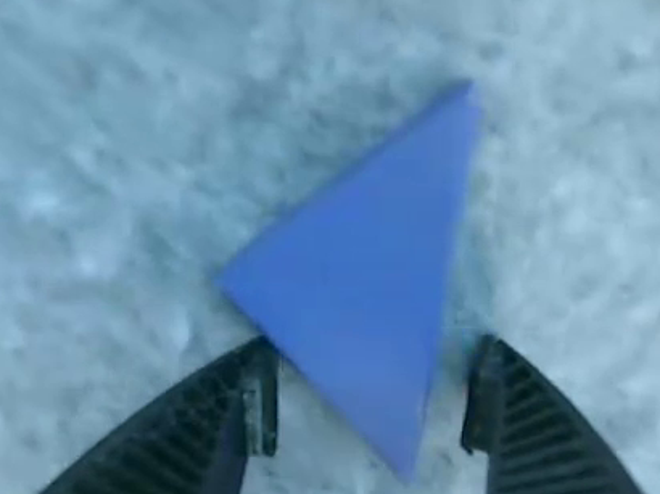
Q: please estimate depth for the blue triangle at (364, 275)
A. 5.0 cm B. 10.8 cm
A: B
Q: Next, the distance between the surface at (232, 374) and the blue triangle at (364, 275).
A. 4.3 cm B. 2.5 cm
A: B
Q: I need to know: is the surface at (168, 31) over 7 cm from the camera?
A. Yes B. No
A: A
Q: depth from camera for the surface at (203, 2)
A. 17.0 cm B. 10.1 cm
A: B
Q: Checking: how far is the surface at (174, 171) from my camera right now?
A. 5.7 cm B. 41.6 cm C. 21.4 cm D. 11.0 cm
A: D
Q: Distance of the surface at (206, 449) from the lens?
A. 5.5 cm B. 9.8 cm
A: B
